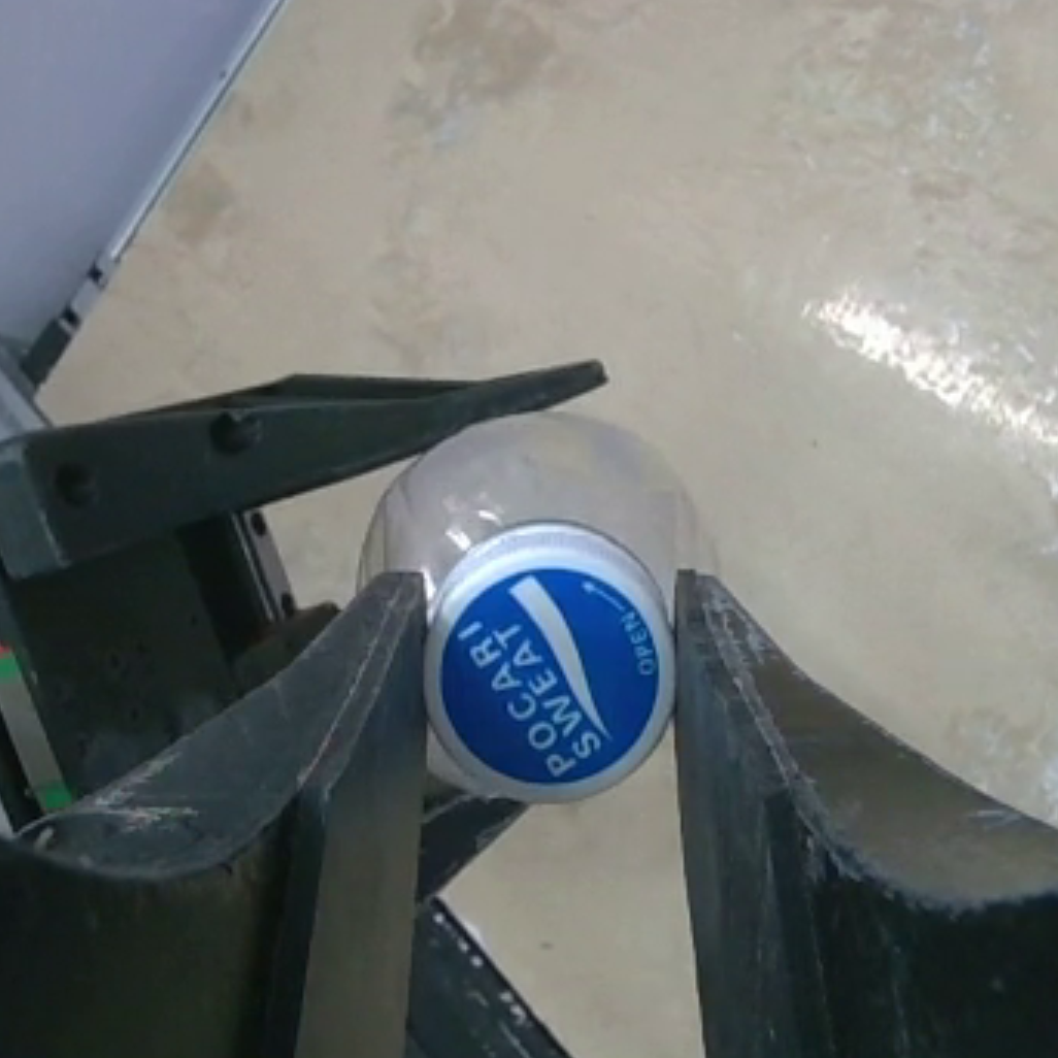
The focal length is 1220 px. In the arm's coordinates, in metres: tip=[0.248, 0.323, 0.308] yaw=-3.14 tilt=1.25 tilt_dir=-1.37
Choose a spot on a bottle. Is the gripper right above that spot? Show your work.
Bottle: at (546, 527)
Going straight down, the gripper lands at: (554, 601)
Error right in the image ≈ 0.006 m
Error up in the image ≈ 0.006 m
Image right, in the arm's axes = (cos(yaw), sin(yaw)) = (cos(-3.14), sin(-3.14)) = (-1.000, -0.002)
Image up, in the arm's axes = (-sin(yaw), cos(yaw)) = (0.002, -1.000)
Move = error right * image right + error up * image up = 0.006 * (-1.000, -0.002) + 0.006 * (0.002, -1.000) = (-0.006, -0.006) m
Target = tip + move = (0.248, 0.323) + (-0.006, -0.006) = (0.242, 0.317) m
Length of the move = sqrt((-0.006)^2 + (-0.006)^2) = 0.008 m
Lined up (within 0.02 m)? 0.008 < 0.02, so yes
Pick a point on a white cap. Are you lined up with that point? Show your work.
White cap: at (552, 669)
Going straight down, the gripper lands at: (554, 601)
Error right in the image ≈ 0.006 m
Error up in the image ≈ -0.010 m
Image right, in the arm's axes = (cos(yaw), sin(yaw)) = (cos(-3.14), sin(-3.14)) = (-1.000, -0.002)
Image up, in the arm's axes = (-sin(yaw), cos(yaw)) = (0.002, -1.000)
Move = error right * image right + error up * image up = 0.006 * (-1.000, -0.002) + (-0.010) * (0.002, -1.000) = (-0.006, 0.010) m
Target = tip + move = (0.248, 0.323) + (-0.006, 0.010) = (0.242, 0.333) m
Length of the move = sqrt((-0.006)^2 + 0.010^2) = 0.012 m
Lined up (within 0.02 m)? 0.012 < 0.02, so yes
